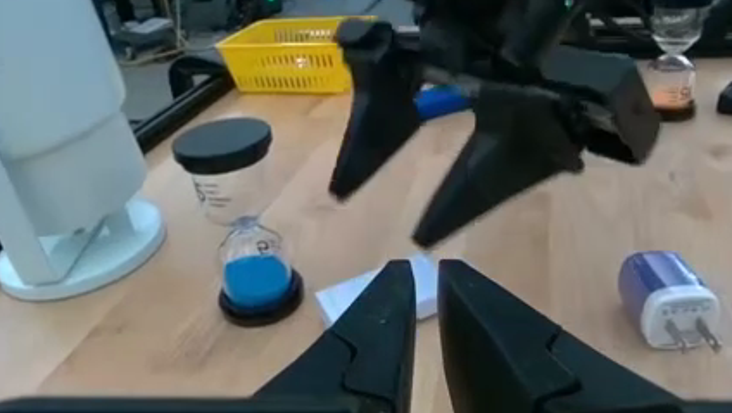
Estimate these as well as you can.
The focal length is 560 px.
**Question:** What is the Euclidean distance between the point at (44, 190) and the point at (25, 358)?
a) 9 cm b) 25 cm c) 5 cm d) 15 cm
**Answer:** a)

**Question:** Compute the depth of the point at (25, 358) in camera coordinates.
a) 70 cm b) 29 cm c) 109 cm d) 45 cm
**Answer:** b)

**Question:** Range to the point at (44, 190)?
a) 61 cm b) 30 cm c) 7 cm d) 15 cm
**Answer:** b)

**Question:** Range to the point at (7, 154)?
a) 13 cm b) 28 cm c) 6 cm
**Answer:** b)

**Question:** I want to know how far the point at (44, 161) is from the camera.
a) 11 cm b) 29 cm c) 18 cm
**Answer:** b)

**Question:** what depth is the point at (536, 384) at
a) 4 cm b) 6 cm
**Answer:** b)

